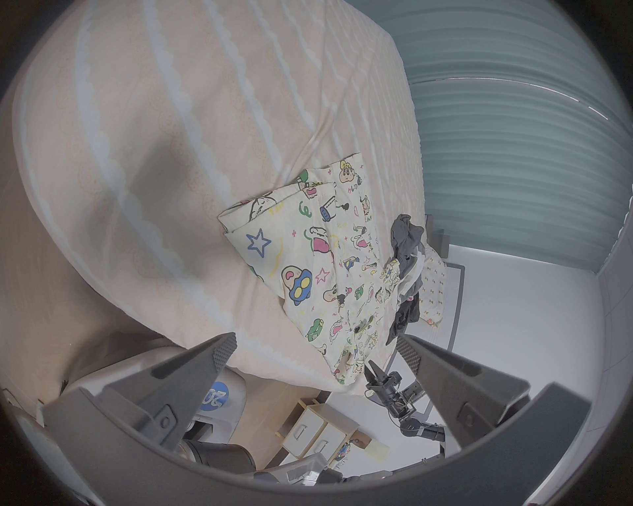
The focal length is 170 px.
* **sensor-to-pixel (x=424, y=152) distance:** 116.8cm
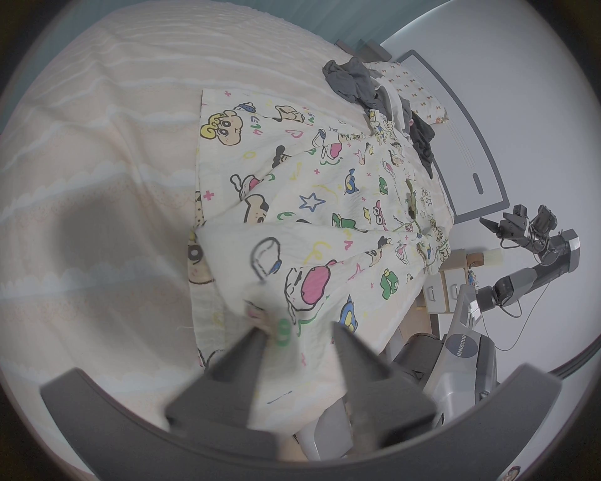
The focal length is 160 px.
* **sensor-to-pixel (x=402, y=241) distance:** 23.6cm
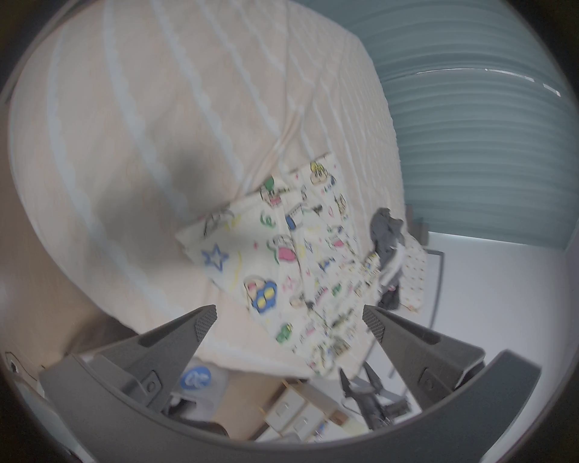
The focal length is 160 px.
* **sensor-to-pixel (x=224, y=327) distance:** 17.7cm
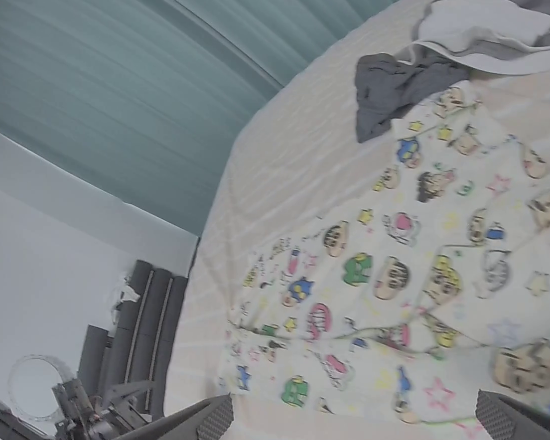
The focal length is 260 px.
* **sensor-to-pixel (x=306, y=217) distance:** 49.9cm
